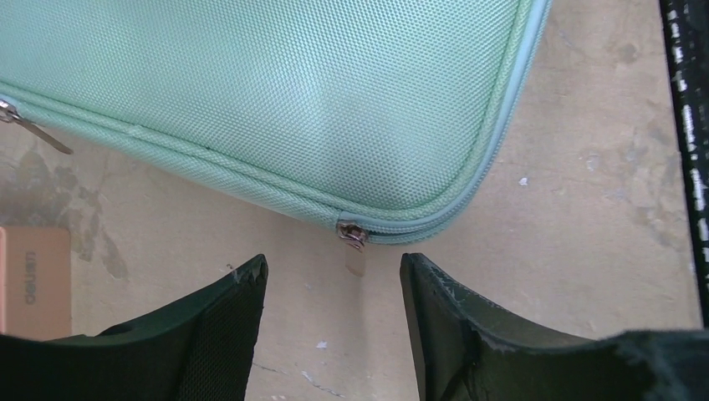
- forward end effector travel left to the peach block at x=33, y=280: 0.03m
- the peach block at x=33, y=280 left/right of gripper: left
